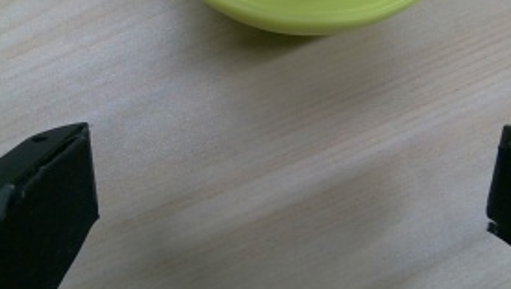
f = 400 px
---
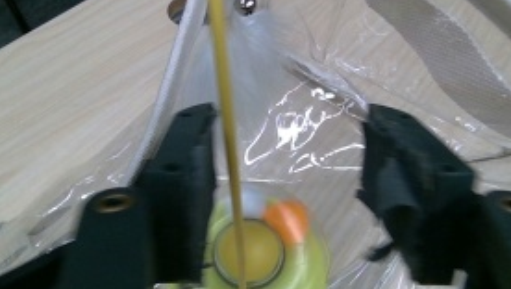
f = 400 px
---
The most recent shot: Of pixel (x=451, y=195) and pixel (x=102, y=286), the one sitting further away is pixel (x=451, y=195).
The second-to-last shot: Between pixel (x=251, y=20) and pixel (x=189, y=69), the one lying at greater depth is pixel (x=189, y=69).
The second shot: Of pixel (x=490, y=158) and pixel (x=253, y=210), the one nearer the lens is pixel (x=253, y=210).
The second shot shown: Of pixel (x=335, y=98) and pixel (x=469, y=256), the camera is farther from pixel (x=335, y=98).
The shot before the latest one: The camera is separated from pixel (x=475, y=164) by 5.0 in.
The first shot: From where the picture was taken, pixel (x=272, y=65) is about 5.1 in away.
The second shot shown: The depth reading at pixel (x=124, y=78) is 13.3 in.
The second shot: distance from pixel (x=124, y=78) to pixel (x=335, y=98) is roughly 7.0 in
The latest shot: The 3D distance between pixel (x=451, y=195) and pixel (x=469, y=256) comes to 0.5 in.
